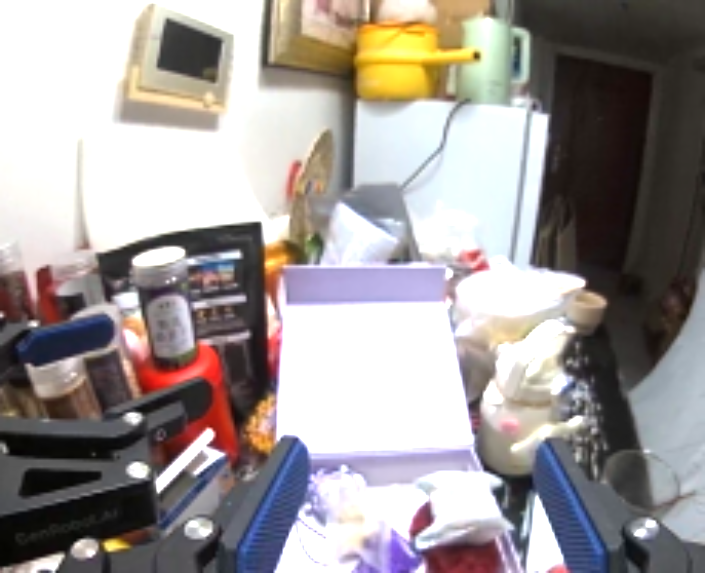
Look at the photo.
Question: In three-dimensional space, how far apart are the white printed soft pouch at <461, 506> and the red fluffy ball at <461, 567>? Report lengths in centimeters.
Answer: 6.1 centimetres

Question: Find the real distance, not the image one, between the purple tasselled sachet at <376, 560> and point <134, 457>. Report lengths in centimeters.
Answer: 32.5 centimetres

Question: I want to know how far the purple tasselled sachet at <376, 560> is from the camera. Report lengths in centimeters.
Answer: 34.4 centimetres

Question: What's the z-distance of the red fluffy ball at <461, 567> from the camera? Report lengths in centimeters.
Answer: 30.4 centimetres

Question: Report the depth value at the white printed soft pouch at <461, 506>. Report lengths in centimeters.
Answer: 32.1 centimetres

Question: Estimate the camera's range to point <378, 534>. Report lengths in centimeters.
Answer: 35.5 centimetres

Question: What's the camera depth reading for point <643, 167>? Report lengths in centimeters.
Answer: 295.6 centimetres

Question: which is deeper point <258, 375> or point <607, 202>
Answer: point <607, 202>

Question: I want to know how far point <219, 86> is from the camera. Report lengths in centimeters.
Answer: 66.7 centimetres

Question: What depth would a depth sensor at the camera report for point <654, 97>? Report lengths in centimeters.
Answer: 271.4 centimetres

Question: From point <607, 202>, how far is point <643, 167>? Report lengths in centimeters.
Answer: 47.6 centimetres

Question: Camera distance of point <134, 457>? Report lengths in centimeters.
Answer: 11.1 centimetres

